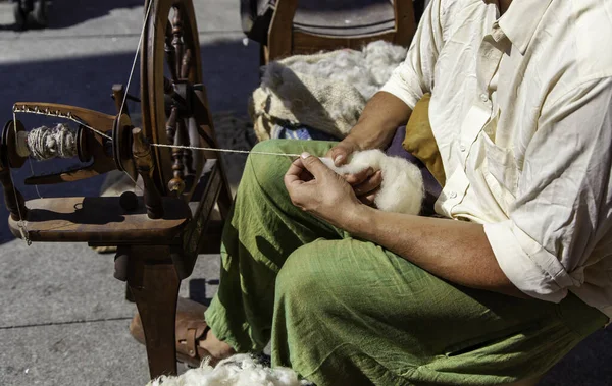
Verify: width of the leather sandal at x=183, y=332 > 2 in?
yes
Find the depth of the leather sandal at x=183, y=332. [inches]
74.8
